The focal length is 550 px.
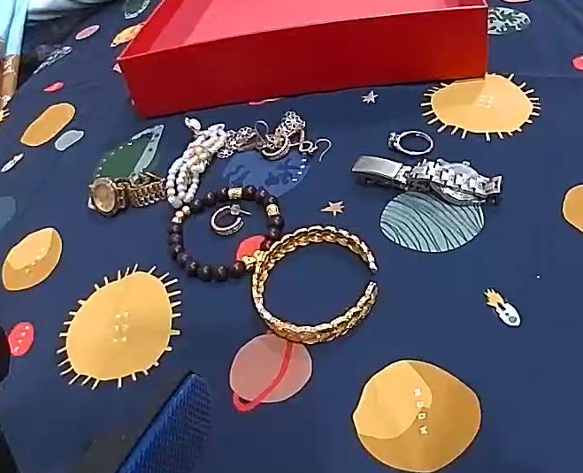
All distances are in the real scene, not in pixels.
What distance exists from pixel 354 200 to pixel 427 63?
112 millimetres

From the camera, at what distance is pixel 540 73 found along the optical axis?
1.041ft

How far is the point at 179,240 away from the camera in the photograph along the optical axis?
0.282m

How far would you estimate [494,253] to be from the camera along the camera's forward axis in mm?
233

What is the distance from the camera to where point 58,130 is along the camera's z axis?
0.408 m

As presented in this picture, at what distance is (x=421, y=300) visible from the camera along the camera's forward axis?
0.227 meters

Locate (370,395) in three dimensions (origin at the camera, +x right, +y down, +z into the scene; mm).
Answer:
(29, 61, 204)

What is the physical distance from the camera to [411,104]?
32.1cm

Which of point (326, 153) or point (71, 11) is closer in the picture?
point (326, 153)

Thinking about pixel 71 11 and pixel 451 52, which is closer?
pixel 451 52

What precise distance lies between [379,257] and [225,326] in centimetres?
7.7

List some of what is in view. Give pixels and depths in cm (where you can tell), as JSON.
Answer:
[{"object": "silver watch", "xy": [431, 177], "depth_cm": 26.0}, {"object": "dark bead bracelet", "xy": [223, 234]}, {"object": "gold watch", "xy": [126, 192], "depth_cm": 31.3}, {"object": "gold cuff bangle", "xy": [313, 283]}, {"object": "pearl strand", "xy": [192, 164]}, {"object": "empty red box", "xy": [316, 9], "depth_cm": 44.5}]

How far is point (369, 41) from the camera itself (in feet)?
1.038

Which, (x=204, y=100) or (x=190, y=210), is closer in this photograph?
(x=190, y=210)

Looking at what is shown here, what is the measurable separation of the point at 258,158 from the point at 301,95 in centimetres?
6.1

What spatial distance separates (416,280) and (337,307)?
36 mm

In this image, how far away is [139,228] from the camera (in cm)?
30.3

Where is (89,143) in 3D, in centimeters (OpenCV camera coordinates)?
(-15.0, -6.5, 37.9)
